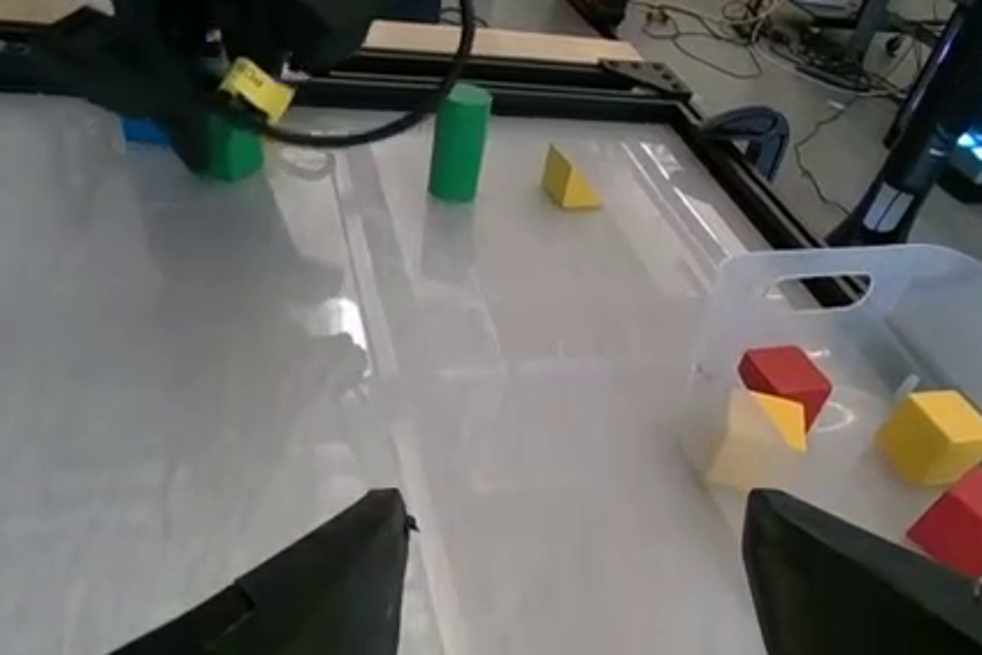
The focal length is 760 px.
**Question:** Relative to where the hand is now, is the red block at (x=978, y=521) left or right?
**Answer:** right

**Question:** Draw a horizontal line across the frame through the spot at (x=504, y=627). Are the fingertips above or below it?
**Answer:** Above

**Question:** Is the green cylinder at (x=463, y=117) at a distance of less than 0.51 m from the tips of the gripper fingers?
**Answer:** Yep

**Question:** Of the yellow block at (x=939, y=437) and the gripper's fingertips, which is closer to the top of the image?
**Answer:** The yellow block at (x=939, y=437)

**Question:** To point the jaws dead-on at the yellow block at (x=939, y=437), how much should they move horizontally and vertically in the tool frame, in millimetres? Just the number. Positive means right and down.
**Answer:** 181, 72

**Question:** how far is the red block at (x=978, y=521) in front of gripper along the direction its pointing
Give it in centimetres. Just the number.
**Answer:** 15.9

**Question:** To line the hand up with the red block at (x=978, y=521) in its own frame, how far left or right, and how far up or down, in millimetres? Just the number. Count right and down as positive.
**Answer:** 175, 88

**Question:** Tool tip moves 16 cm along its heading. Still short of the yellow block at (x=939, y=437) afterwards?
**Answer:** Yep

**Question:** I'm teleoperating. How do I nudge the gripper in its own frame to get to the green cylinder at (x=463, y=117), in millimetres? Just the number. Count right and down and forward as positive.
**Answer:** -30, -58, 367

